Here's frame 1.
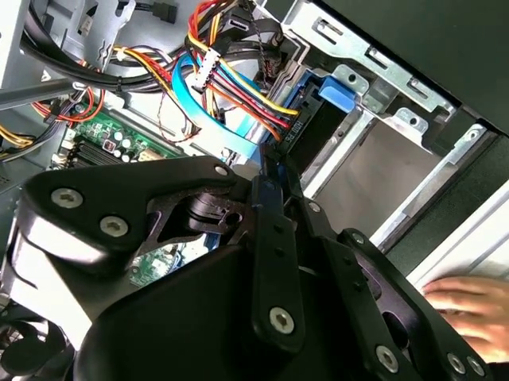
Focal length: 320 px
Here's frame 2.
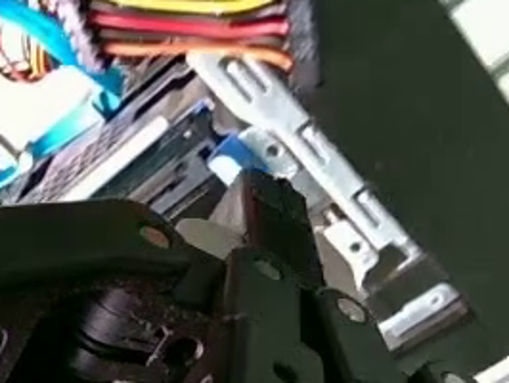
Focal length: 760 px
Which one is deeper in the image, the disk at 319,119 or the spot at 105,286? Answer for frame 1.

the disk at 319,119

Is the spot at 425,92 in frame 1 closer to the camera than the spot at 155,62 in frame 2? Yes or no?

yes

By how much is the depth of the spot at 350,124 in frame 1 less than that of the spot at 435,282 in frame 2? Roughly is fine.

0.04 m

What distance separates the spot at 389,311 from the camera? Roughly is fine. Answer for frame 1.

0.10 m

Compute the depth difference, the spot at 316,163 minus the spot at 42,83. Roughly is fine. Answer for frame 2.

-0.15 m

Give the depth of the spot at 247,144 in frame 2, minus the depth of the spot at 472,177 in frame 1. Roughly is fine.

0.05 m

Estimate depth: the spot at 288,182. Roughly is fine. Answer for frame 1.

0.14 m

